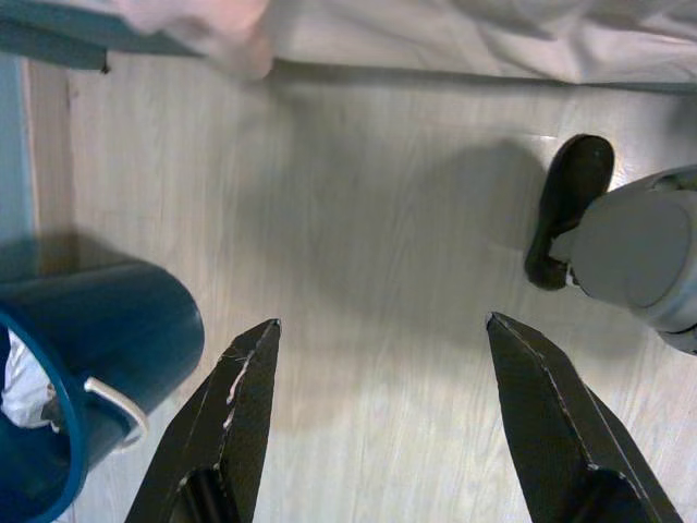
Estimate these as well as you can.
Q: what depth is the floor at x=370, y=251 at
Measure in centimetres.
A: Estimated at 63.4 cm.
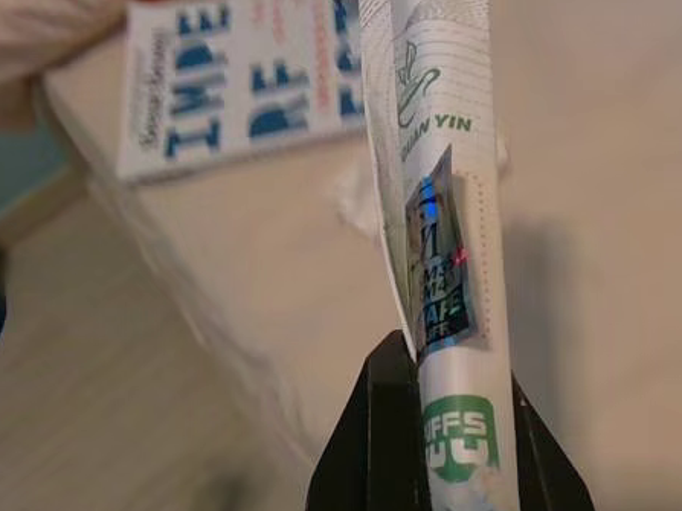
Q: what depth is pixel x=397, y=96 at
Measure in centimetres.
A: Estimated at 9.9 cm.
